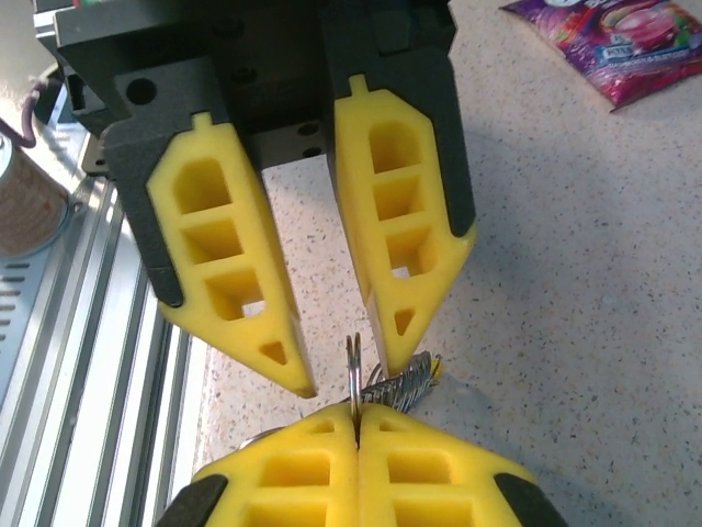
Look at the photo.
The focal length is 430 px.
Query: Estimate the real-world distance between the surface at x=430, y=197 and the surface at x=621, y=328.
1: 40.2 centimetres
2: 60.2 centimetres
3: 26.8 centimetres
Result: 3
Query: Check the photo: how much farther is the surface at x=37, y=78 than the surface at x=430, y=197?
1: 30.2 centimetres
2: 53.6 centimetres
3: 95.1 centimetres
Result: 1
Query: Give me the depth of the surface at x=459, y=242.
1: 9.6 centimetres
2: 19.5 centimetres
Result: 1
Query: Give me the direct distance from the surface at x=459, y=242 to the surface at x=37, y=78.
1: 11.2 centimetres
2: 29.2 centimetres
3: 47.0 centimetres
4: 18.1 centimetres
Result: 3
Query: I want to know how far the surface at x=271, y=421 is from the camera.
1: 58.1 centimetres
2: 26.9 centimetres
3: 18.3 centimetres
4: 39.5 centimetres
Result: 2
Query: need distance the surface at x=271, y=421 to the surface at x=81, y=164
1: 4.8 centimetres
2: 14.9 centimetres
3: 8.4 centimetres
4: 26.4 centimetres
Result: 4
